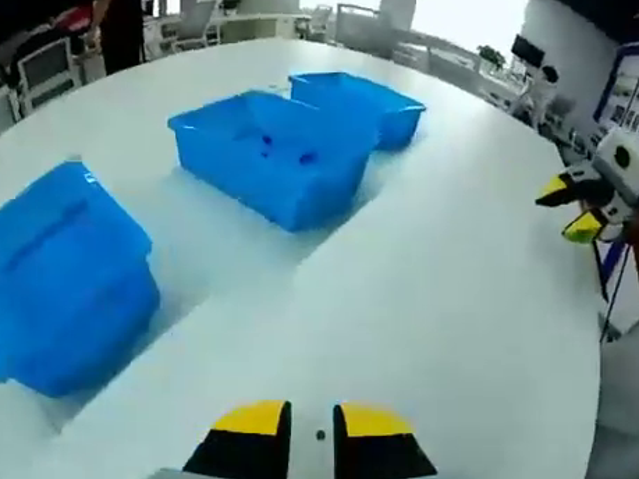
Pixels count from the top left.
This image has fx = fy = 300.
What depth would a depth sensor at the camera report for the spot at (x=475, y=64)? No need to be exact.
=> The camera is 154 cm from the spot at (x=475, y=64).
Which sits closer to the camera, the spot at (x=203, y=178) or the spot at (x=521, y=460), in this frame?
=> The closer one is the spot at (x=521, y=460).
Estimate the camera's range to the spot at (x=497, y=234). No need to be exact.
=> About 27 cm from the camera.
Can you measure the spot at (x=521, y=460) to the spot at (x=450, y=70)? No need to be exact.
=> It's about 227 cm.
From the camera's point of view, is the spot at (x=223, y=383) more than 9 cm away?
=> yes
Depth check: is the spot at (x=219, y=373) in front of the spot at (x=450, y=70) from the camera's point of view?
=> yes
